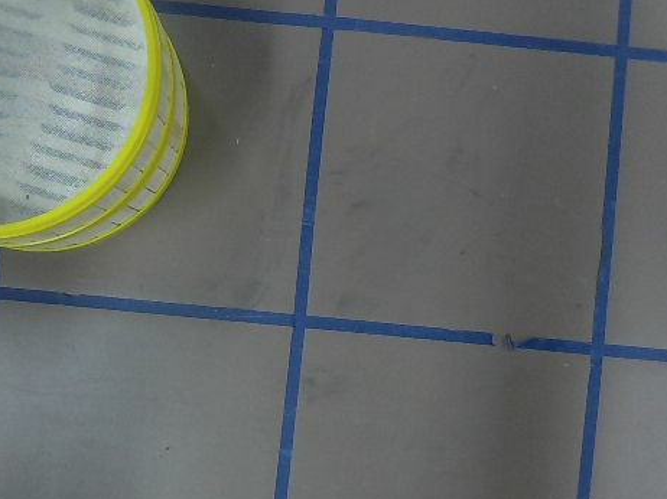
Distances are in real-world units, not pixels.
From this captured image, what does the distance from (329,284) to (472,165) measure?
14.8 centimetres

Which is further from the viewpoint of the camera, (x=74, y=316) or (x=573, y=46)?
(x=573, y=46)

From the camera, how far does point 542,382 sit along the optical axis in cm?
53.1

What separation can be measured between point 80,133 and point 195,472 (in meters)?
0.27

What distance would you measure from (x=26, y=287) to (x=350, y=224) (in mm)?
258

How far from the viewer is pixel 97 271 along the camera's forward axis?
51.4 centimetres

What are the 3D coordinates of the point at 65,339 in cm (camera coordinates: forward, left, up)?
(51.0, 20.9, -7.0)

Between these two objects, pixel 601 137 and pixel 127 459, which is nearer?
pixel 127 459

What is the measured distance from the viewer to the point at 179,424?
0.51m

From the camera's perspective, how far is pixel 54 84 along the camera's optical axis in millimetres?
434

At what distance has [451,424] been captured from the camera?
0.53m

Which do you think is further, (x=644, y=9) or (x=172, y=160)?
(x=644, y=9)

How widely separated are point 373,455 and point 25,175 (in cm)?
32.7

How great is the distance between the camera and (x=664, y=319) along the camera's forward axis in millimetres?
539

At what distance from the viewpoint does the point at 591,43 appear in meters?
0.55

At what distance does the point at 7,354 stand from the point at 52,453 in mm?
85

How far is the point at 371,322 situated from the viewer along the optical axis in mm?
526

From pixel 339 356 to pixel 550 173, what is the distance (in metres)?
0.22

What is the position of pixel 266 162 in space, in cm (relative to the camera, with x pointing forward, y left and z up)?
(52.6, 5.3, 6.9)

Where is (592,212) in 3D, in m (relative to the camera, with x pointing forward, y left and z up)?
(0.540, -0.205, 0.029)

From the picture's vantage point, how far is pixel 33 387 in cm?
50.7
